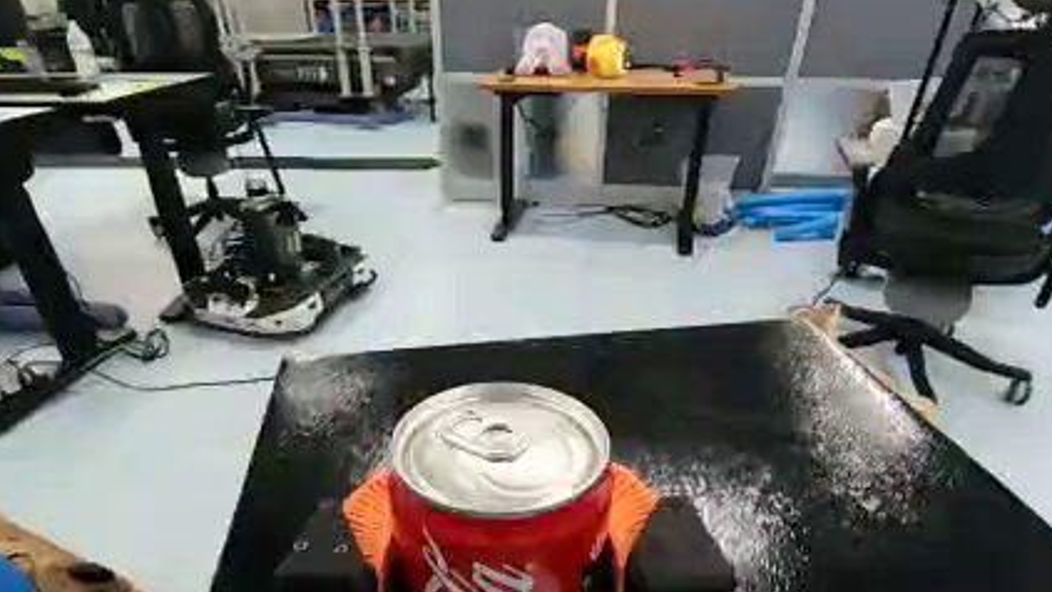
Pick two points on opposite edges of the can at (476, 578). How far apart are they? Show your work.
True size ≈ 4.6 cm
Edge pixels: (401, 578), (583, 578)
Size in pixels = 583 − 401 = 182 px
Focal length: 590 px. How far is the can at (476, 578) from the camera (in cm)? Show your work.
Distance = focal length × true size / size in pixels = 590 × 4.6 / 182 = 14.9 cm
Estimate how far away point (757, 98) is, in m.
2.797
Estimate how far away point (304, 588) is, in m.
0.133
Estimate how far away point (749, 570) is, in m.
0.318
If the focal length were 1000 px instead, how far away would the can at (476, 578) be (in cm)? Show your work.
Distance = focal length × true size / size in pixels = 1000 × 4.6 / 182 = 25.3 cm
